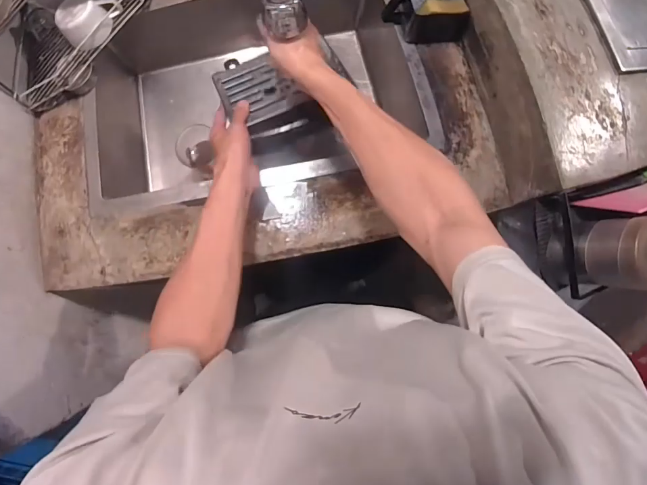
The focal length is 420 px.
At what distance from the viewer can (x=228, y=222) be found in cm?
47.9

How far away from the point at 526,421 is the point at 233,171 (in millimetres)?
422

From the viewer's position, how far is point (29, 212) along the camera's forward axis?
575mm

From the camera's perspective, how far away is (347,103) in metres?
0.421

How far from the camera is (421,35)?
2.030 feet

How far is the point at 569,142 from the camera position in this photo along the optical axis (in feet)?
1.567

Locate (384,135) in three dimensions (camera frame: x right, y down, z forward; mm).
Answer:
(63, -103, 399)

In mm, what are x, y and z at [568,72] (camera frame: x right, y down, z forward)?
(366, -218, 486)

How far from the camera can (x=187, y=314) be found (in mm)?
408

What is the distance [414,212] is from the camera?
0.380 m

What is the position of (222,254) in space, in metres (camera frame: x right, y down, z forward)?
(-0.113, 0.014, 0.461)

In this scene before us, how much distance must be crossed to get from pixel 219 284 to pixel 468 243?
0.261 m

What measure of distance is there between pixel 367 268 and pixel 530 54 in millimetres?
982

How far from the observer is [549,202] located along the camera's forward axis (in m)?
0.551

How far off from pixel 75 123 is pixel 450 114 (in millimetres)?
646

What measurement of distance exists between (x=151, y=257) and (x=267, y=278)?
28.75 inches

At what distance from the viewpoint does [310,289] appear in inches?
53.29

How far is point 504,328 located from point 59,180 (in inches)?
27.13
